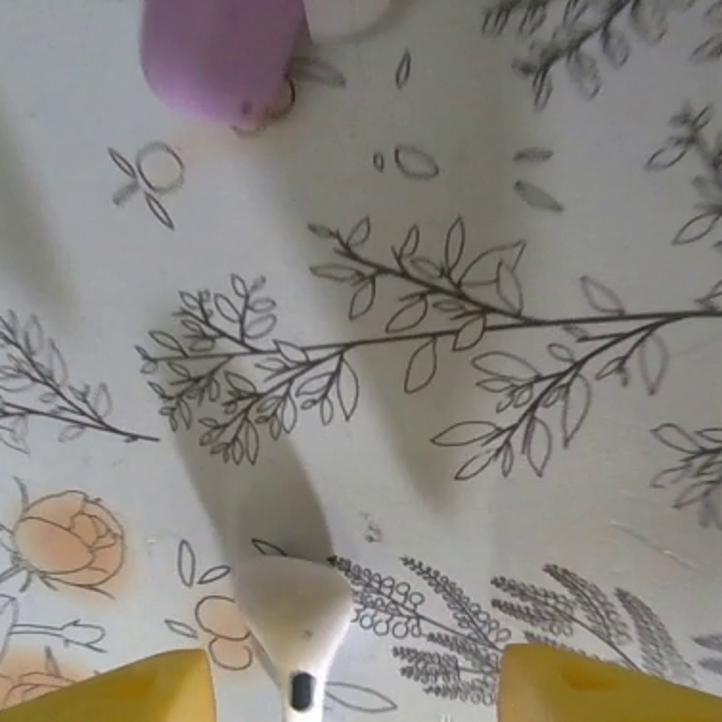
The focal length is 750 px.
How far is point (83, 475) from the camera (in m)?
0.11
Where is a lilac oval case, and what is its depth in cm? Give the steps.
Position in the image: (225, 6)
Edges: (142, 33), (297, 33)
Apparent size = 297 - 142 = 155 px
Actual size ≈ 1.5 cm
Depth = focal length · actual size / apparent size = 750 · 1.5 / 155 = 7.3 cm
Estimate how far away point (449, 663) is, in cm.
10.5
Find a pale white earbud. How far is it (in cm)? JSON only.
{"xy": [293, 602], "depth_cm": 10.2}
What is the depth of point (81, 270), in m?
0.10
